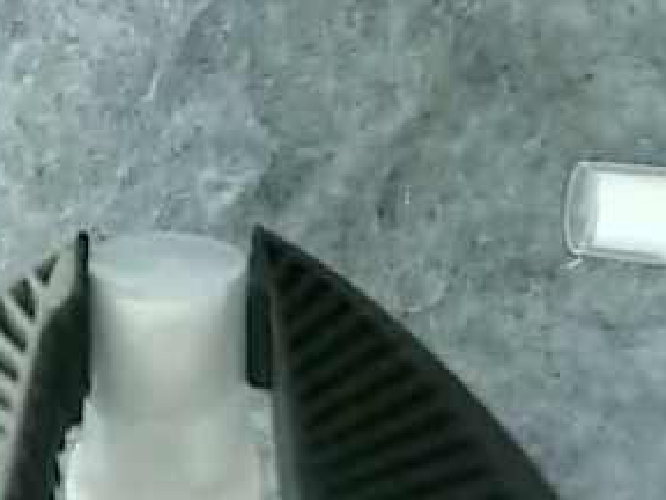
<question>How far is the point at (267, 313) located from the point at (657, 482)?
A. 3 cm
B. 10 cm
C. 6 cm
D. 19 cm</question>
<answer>B</answer>
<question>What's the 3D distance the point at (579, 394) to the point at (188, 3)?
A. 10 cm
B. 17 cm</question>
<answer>A</answer>
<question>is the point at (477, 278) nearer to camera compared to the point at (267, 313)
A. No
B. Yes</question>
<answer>A</answer>
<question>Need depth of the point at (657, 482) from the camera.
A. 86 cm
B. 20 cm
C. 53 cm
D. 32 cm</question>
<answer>B</answer>
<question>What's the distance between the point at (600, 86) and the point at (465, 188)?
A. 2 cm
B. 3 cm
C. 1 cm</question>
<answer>B</answer>
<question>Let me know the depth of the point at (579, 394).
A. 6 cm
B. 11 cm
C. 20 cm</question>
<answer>C</answer>
